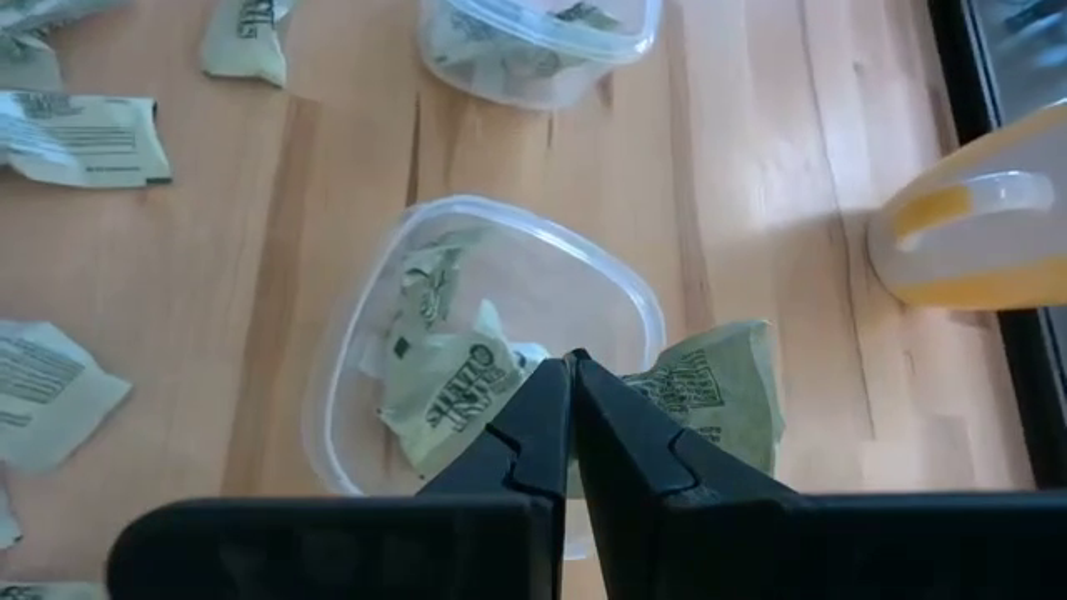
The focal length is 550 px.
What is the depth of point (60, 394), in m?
0.135
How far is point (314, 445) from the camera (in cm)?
16.3
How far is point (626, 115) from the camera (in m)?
0.247
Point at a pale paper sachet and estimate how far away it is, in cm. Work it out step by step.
Pixel: (60, 394)
Opposite edges: (65, 335), (65, 459)
Size in the image = 459 - 335 = 124 px
Real size ≈ 3.2 cm
Distance = focal length × real size / size in the image = 550 × 3.2 / 124 = 14.2 cm
